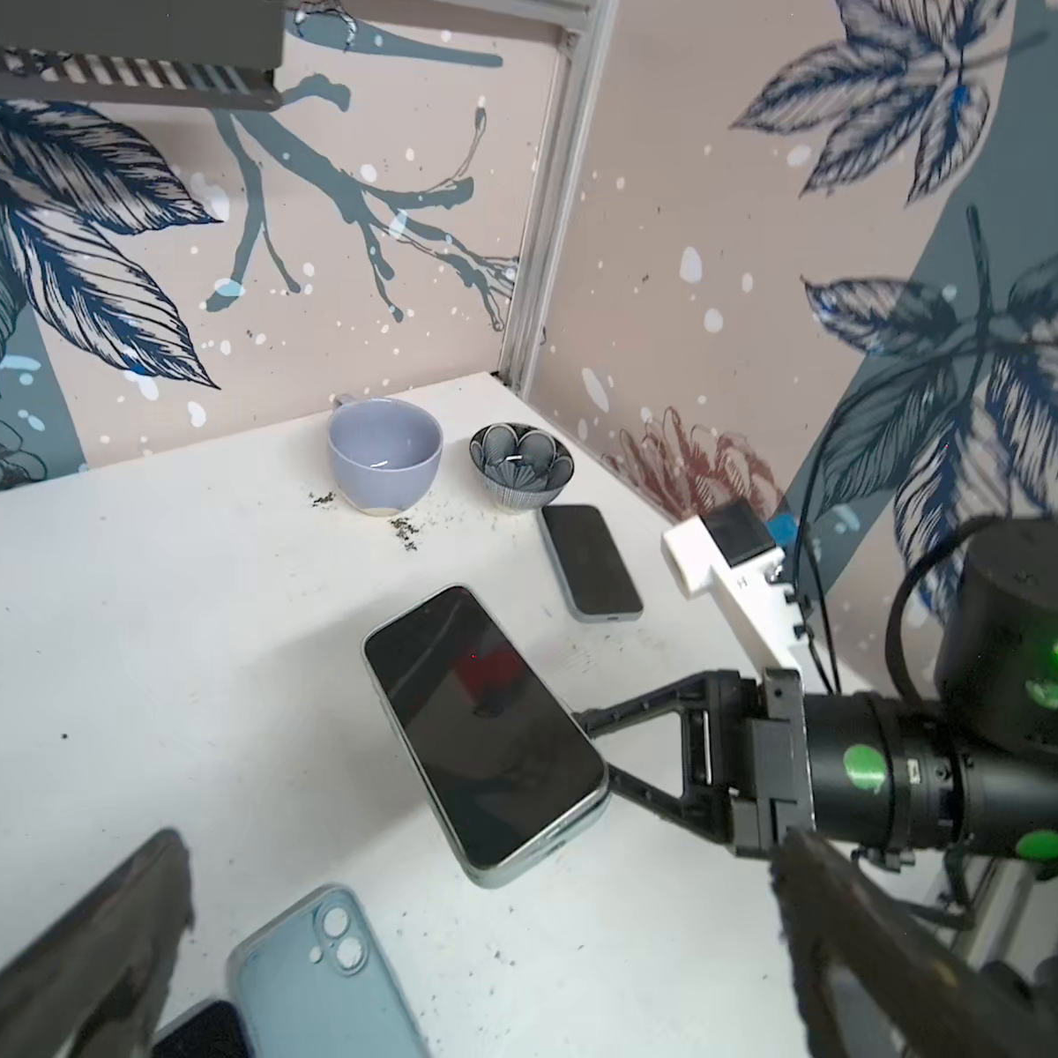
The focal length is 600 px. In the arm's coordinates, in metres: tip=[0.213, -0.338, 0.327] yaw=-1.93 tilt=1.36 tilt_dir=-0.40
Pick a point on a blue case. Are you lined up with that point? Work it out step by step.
Blue case: pixel (323, 971)
Going straight down, the gripper lands: below the image
Gap right in the image ≈ -0.032 m
Gap up in the image ≈ 0.071 m
Image right, in the arm's axes = (cos(yaw), sin(yaw)) = (cos(-1.93), sin(-1.93)) = (-0.352, -0.936)
Image up, in the arm's axes = (-sin(yaw), cos(yaw)) = (0.936, -0.352)
Move = gap right · image right + gap up · image up = -0.032 · (-0.352, -0.936) + 0.071 · (0.936, -0.352) = (0.078, 0.005) m
Goal = tip + move = (0.213, -0.338) + (0.078, 0.005) = (0.291, -0.333) m
Length of the move = √(0.078² + 0.005²) = 0.078 m
Lined up (within 0.02 m)? 0.078 ≥ 0.02, so no
